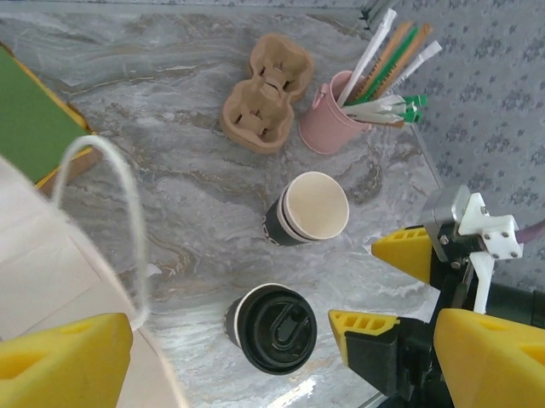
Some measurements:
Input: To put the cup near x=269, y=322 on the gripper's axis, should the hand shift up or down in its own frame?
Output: For pointing at the cup near x=269, y=322, the required vertical shift in the gripper's frame is down.
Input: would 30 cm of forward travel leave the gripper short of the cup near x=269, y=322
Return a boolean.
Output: false
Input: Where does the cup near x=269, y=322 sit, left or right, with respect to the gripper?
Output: With the gripper as reference, the cup near x=269, y=322 sits to the left.
